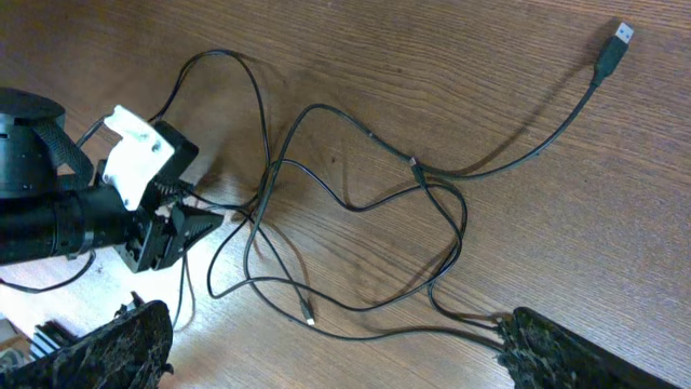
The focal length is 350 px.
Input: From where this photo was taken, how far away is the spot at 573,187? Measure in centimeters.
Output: 27.6
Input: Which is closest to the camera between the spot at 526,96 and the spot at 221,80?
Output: spot at 526,96
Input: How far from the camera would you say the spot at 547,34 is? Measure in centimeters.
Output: 27.5
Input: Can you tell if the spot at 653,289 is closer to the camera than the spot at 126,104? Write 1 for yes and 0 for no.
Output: 1
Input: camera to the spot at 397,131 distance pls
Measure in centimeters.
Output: 32.6
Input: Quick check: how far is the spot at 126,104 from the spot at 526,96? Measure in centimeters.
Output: 46.9
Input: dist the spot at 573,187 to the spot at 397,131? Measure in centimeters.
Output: 15.1
